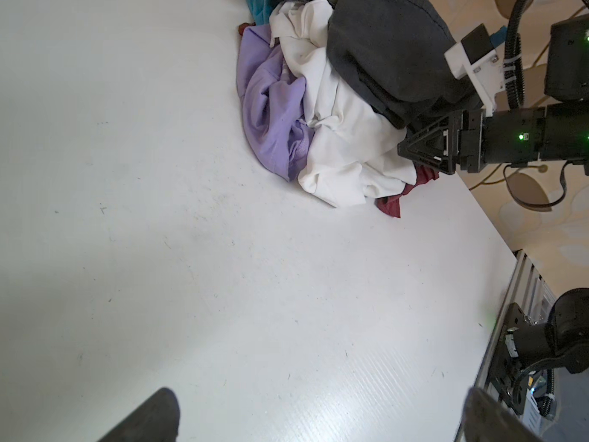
### Depth-wise, which is further back, the turquoise garment located at (261, 2) or the cloth located at (270, 91)?
The turquoise garment

### Planning a pinch grasp: is the cloth located at (270, 91) narrower than the 1.6 inches finger gap?
No

### If you stretched a string from the dark grey garment located at (389, 36) straight to the cloth located at (270, 91), how long would it be? A rough figure will do. Spell it out.
Seven inches

